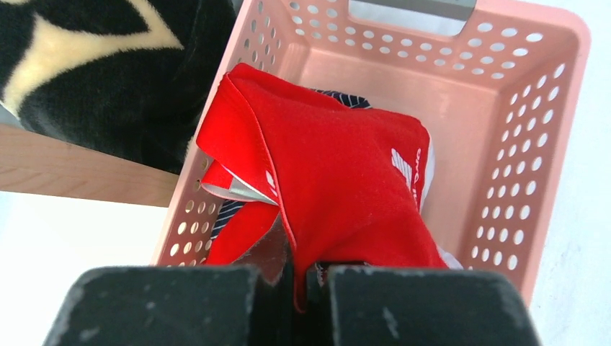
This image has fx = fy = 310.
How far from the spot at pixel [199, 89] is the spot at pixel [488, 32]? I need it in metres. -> Close to 0.206 m.
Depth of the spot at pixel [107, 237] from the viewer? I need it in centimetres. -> Close to 28.8 cm.
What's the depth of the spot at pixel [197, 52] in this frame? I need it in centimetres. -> The camera is 21.9 cm from the spot at pixel [197, 52].
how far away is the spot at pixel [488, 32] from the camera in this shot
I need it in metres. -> Roughly 0.200 m.
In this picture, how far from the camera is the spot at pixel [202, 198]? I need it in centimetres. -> Close to 21.9 cm.
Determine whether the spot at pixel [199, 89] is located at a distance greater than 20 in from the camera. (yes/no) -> no
